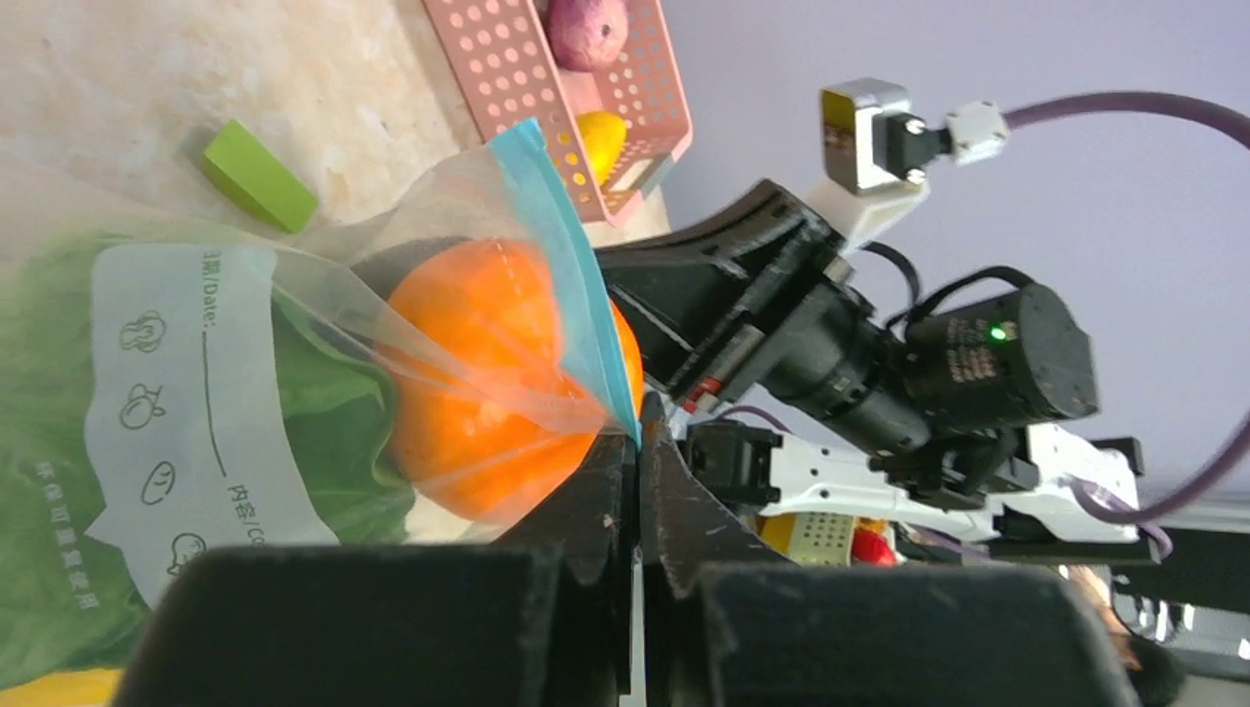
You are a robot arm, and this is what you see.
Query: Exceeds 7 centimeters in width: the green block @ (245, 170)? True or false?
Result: false
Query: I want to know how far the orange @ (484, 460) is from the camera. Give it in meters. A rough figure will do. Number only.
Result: 0.16
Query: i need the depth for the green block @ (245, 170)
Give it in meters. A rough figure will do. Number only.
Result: 0.30
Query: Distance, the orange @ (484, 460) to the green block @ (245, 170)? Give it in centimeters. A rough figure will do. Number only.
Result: 23
